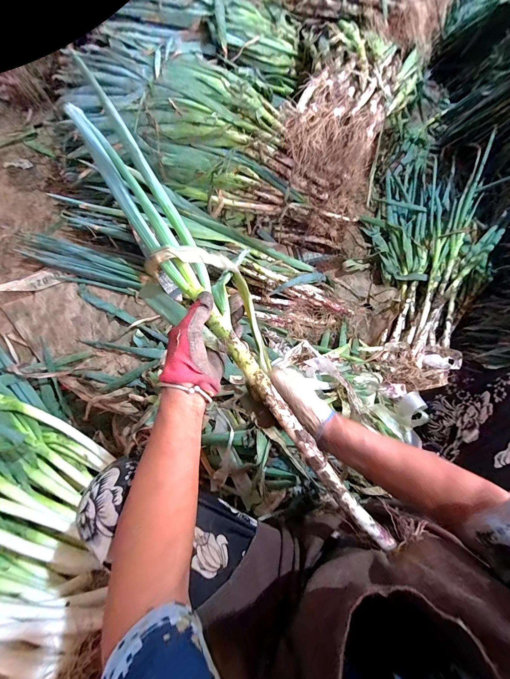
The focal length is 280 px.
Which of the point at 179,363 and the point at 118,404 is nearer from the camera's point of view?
the point at 179,363

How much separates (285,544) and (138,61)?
3.997ft

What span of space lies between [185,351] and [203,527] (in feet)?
0.702

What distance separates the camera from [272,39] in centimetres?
84.7

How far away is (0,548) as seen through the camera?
55.8 cm

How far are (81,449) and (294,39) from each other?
1338mm

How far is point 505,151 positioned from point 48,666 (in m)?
1.820

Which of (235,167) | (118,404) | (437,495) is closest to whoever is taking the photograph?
(437,495)

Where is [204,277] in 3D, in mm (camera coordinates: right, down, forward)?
(-67, -83, 379)

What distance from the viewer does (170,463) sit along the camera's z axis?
0.296 m

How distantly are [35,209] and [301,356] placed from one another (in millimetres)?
1132

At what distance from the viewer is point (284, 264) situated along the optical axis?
3.079 feet

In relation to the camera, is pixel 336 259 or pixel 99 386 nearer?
pixel 99 386

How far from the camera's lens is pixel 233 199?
89.6 centimetres

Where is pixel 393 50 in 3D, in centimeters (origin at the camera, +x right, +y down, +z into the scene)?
(41.8, -87.7, 85.4)

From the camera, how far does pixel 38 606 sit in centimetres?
47.9

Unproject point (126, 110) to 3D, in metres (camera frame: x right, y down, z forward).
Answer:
(-0.365, -0.653, 0.801)

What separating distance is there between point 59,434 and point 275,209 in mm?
877

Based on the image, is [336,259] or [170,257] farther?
[336,259]

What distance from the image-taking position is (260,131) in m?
0.815

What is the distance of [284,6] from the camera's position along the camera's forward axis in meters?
0.863

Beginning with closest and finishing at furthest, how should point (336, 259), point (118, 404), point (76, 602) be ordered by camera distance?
point (76, 602) → point (118, 404) → point (336, 259)

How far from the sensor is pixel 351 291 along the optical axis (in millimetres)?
965
